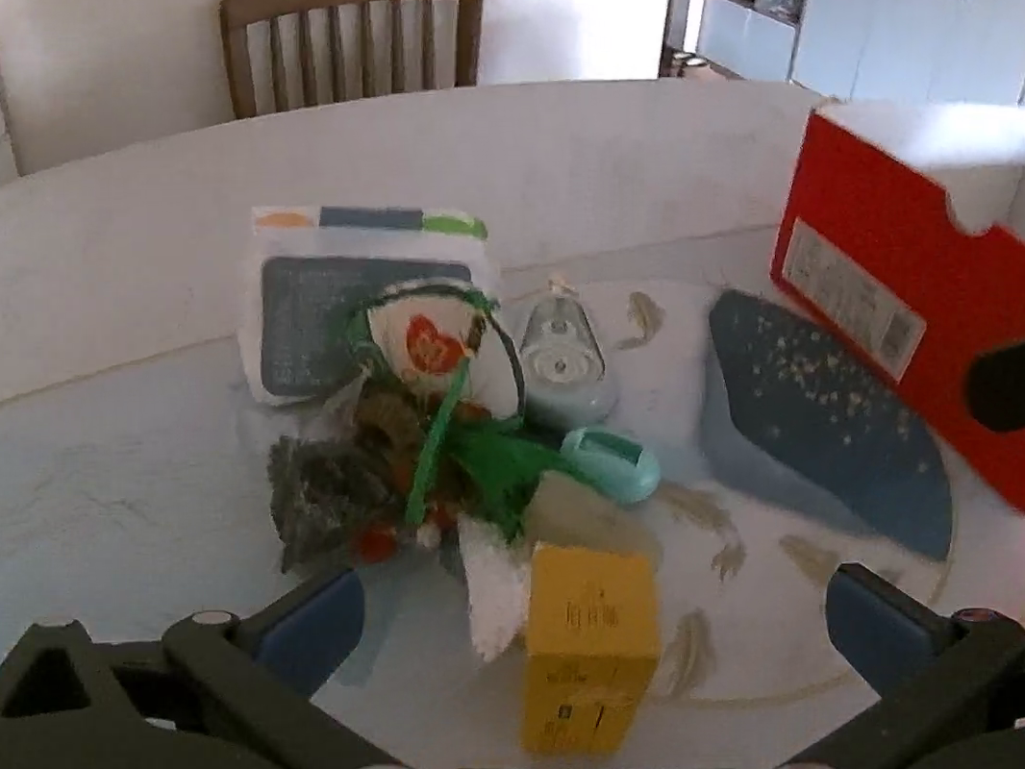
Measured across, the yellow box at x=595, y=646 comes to 30 mm.
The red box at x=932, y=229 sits 301 mm from the camera.
